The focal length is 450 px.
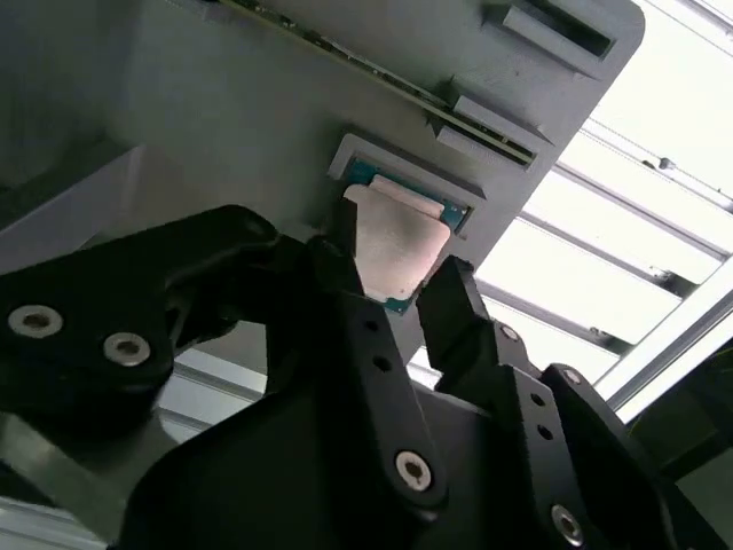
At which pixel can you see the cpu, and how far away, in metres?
(395, 235), 0.171 metres

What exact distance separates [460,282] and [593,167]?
8.3 cm

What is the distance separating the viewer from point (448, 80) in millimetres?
154

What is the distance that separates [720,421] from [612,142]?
137.7 centimetres

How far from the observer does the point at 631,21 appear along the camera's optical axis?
132 millimetres

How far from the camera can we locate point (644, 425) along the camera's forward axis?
4.596ft

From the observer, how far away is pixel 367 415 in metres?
0.07

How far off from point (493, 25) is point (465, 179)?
5.2 centimetres

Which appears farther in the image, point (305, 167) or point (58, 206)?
point (305, 167)

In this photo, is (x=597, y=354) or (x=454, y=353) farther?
(x=597, y=354)

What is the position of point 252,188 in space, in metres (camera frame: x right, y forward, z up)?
(-0.044, 0.179, 0.033)

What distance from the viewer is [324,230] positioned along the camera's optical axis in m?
0.18

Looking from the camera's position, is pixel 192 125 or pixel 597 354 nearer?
pixel 192 125

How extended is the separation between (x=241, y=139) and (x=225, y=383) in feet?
0.46

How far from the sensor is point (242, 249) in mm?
101

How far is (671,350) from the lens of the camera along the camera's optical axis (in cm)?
22.1

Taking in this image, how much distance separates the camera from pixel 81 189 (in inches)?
5.66

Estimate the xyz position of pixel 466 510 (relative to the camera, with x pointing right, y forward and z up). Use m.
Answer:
(0.015, 0.067, -0.035)
